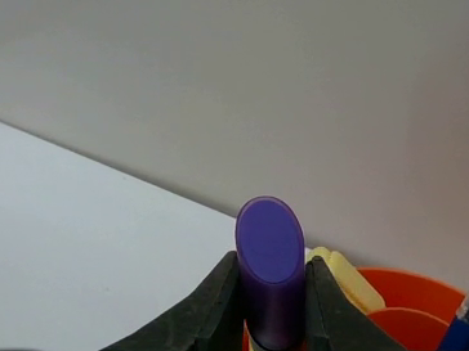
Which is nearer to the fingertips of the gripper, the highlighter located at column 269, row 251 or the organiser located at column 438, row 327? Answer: the highlighter
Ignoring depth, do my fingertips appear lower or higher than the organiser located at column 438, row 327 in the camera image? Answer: higher
